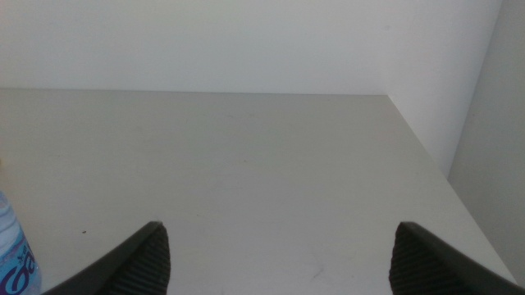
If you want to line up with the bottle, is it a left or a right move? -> left
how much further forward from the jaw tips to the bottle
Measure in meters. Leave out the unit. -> 0.100
